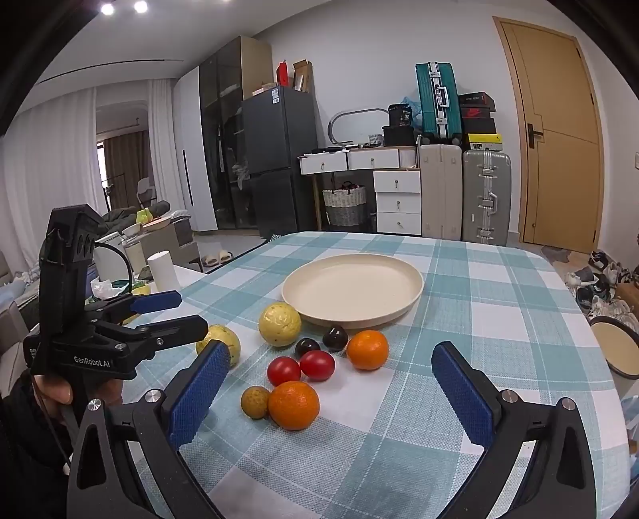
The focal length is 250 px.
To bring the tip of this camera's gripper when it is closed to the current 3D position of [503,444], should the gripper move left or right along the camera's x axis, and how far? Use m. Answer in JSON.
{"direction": "right", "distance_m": 0.045}

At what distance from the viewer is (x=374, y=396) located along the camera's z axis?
19.2 cm

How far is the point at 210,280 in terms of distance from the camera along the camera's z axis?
1.503 feet

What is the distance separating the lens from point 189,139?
2.76m

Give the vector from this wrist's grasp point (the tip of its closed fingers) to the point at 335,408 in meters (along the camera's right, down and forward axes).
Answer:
(0.002, 0.075, 0.056)

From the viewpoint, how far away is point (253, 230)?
314.7 centimetres

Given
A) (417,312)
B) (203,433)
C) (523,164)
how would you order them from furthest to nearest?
(523,164), (417,312), (203,433)

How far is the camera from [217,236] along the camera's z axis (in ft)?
11.17

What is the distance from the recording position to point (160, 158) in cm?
274.3

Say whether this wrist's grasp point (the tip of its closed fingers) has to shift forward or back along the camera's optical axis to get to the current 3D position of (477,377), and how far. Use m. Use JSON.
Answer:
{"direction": "back", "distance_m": 0.057}

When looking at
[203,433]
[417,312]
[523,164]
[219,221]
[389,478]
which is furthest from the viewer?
[219,221]

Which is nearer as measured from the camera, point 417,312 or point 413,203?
point 417,312

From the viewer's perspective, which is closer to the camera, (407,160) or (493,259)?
(493,259)

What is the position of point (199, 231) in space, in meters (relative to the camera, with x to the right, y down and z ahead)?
(-2.163, -0.723, 3.570)

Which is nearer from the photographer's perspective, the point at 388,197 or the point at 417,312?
the point at 417,312

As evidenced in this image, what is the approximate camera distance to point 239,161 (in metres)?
2.75

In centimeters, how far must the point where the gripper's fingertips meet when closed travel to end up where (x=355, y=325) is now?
13.1

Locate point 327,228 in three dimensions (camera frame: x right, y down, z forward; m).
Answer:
(-0.041, -0.519, 2.669)

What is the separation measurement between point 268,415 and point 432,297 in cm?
26.1

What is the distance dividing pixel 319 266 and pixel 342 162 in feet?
6.41

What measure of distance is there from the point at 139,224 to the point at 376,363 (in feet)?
4.79

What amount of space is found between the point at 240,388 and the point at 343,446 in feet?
0.38

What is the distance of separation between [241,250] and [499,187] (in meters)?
2.72

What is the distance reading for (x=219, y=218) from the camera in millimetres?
3333

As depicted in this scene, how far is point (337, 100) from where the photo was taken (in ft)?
7.51

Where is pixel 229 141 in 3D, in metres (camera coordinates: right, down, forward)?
(-1.325, -1.745, 2.651)

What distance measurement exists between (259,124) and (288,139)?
41.9cm
